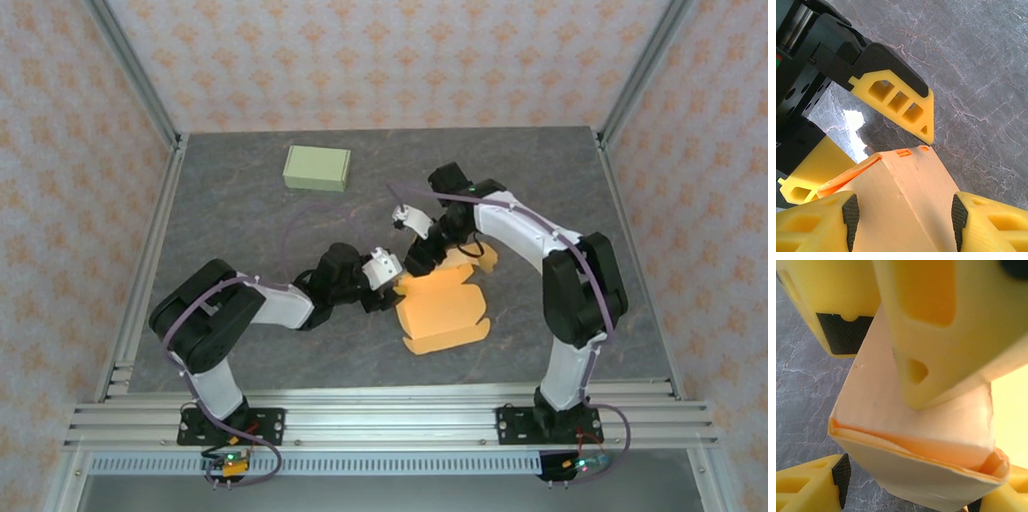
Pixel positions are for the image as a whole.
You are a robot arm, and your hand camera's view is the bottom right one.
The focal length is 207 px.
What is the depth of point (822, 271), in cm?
6.5
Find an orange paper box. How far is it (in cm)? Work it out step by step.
Pixel: (916, 470)
Endpoints: (849, 372), (1002, 484)
Size in the image = sqrt((1002 - 849)^2 + (484 - 372)^2) = 190 px
Actual size ≈ 4.5 cm
Depth = focal length * actual size / size in the image = 207 * 4.5 / 190 = 4.9 cm
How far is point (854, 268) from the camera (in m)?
0.070
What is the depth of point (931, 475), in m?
0.054
